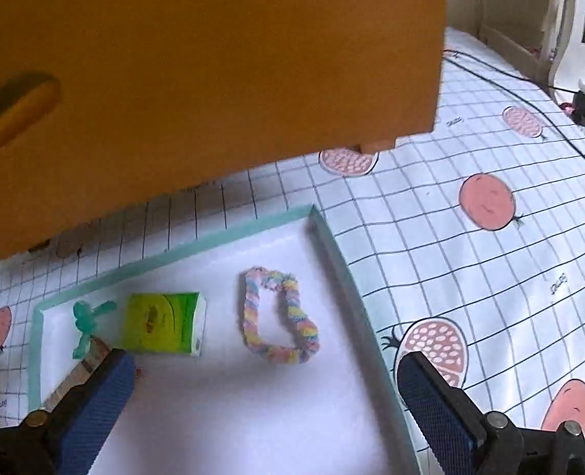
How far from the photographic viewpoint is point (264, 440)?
18.0 centimetres

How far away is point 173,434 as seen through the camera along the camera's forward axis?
0.187 m

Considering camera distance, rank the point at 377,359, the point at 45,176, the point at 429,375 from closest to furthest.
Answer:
the point at 429,375, the point at 45,176, the point at 377,359

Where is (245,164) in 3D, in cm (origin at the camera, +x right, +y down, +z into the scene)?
(-2.0, -3.2, 13.7)

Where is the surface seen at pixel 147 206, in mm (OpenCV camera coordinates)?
(-160, -36, 323)

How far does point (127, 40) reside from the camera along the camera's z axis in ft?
0.259

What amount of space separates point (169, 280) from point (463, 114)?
0.387 meters

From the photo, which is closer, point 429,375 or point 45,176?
point 429,375

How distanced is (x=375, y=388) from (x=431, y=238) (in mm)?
132

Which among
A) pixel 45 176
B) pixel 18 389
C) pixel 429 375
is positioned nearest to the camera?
pixel 429 375

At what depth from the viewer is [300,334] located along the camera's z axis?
0.723 ft

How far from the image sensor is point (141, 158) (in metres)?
0.120

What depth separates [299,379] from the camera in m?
0.202

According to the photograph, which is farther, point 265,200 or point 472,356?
point 265,200

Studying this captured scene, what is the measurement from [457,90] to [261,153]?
382mm

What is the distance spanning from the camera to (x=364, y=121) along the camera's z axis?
0.128m

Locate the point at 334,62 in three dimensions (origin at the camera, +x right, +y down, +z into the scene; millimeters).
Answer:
(17, -64, 103)

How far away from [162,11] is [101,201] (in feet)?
0.316

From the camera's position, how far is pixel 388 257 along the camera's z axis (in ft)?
0.805

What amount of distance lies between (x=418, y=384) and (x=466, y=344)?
0.465ft

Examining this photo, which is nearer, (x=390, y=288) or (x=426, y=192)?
(x=390, y=288)

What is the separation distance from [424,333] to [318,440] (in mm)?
106

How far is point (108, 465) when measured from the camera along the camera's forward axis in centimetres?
17.2
